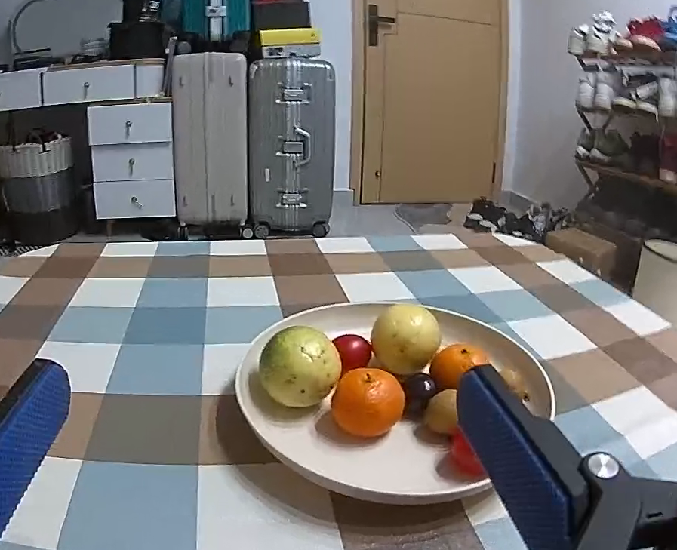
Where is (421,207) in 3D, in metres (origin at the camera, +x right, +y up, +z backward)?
(0.469, 0.367, -2.560)

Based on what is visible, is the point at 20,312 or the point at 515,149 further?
the point at 515,149

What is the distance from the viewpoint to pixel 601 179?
1760 mm

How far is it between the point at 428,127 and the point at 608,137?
1.106m

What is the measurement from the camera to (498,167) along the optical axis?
2.659 meters

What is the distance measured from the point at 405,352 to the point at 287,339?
0.259 ft

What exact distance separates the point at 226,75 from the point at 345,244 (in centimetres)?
135.4

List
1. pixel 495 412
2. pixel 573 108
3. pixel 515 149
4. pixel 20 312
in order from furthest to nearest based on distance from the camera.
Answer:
pixel 515 149 > pixel 573 108 > pixel 20 312 > pixel 495 412

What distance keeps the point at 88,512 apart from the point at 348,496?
0.129m

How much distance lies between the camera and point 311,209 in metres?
1.926

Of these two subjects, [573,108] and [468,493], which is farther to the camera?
[573,108]

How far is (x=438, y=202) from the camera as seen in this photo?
2.651 m

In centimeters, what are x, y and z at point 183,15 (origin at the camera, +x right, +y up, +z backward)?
(-58.9, 103.2, -156.6)

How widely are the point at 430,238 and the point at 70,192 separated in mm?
1705

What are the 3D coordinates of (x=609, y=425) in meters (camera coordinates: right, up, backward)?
(0.189, -0.106, -0.268)

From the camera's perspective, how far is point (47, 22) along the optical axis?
1.672 metres

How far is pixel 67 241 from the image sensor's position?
68.61 inches

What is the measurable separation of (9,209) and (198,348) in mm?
1858

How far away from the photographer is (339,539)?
0.194 m

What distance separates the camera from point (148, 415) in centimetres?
25.9

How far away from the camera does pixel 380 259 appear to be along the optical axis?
543 mm

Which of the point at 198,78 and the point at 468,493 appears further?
the point at 198,78

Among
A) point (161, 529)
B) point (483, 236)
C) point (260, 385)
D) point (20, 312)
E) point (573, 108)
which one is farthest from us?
point (573, 108)
